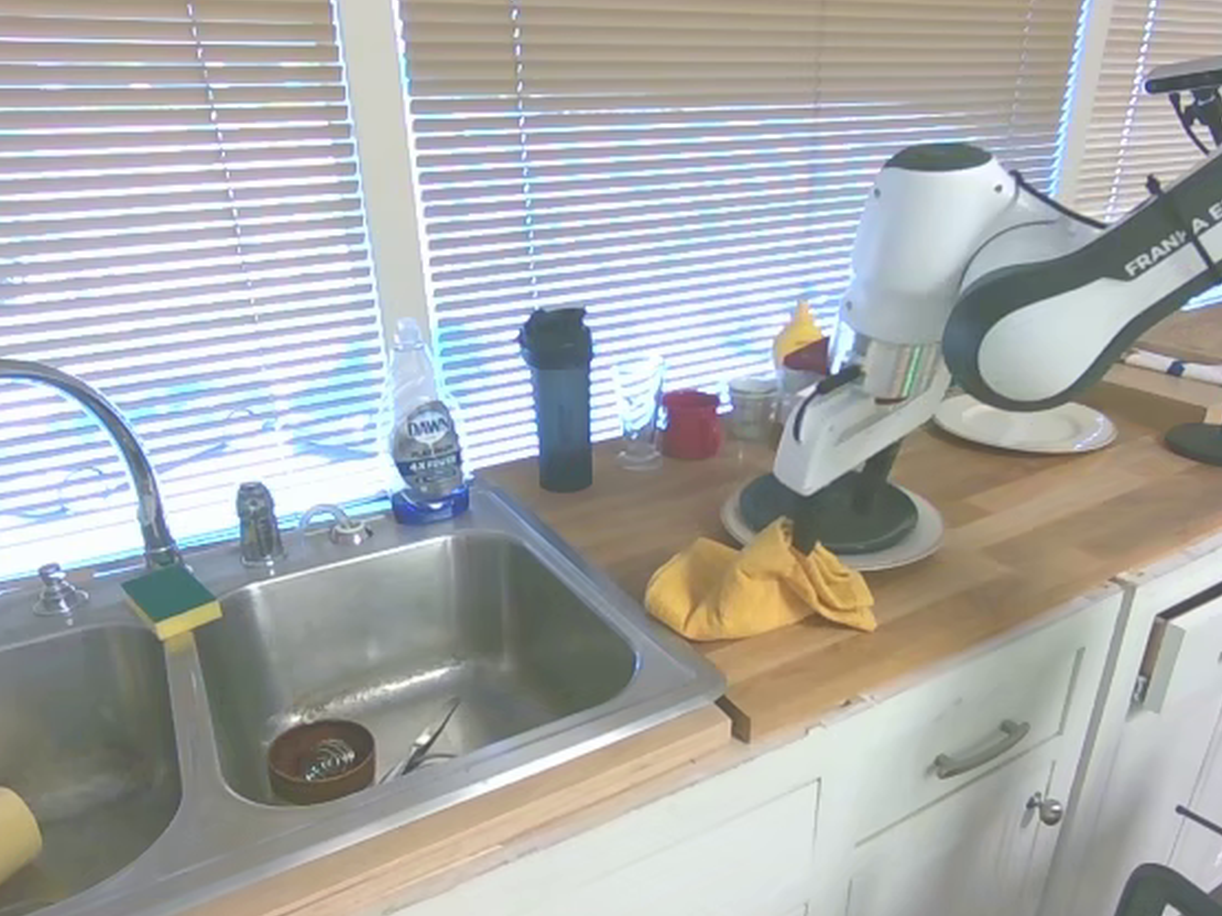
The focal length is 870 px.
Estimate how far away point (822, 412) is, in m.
0.671
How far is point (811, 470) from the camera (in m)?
0.689
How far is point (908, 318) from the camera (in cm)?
64.4
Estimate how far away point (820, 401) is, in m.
0.669
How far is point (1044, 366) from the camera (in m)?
0.536
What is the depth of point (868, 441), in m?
0.734
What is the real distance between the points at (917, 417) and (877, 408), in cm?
8.1
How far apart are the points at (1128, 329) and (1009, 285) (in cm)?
7.2
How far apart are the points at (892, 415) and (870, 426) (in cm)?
3.3
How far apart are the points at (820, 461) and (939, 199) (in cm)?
20.7
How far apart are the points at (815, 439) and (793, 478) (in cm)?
4.3
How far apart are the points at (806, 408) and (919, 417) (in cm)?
17.5
